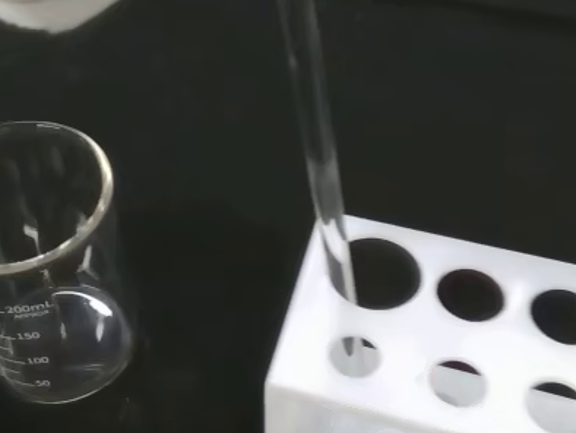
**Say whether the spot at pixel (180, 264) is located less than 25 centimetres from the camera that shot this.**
No.

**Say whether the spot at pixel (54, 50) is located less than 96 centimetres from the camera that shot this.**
Yes.

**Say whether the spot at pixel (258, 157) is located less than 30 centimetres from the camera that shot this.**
No.

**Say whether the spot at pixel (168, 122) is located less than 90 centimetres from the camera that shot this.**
Yes.

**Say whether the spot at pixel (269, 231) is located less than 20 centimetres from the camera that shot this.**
No.

